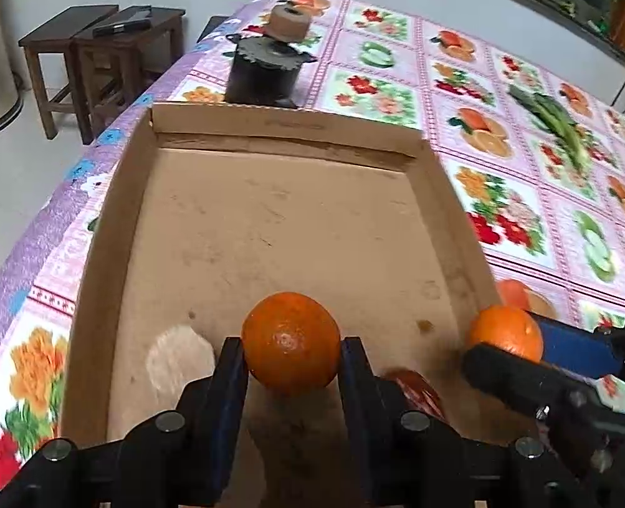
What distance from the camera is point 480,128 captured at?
382 millimetres

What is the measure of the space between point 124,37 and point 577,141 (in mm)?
1250

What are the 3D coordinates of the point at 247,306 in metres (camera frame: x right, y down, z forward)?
(-0.034, 0.028, 0.197)

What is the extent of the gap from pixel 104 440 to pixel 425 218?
0.242m

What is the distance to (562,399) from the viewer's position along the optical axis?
0.098 meters

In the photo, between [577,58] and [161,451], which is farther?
[577,58]

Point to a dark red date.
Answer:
(414,390)

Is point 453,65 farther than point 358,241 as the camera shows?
Yes

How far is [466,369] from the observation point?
13.3 cm

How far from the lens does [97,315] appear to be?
155mm

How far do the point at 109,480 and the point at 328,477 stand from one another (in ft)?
0.383

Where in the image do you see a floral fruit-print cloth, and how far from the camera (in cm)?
(529, 191), 33.1 cm

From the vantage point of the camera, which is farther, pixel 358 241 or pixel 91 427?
pixel 358 241

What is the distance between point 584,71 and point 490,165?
1.323 metres

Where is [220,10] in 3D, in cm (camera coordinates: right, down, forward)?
(-32.8, -90.3, 118.9)

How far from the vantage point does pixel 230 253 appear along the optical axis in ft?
0.704

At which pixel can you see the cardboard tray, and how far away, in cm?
[286,228], 23.4 cm

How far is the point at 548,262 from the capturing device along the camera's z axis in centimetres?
27.9

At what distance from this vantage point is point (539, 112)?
444 millimetres

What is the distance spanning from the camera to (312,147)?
27.5 cm
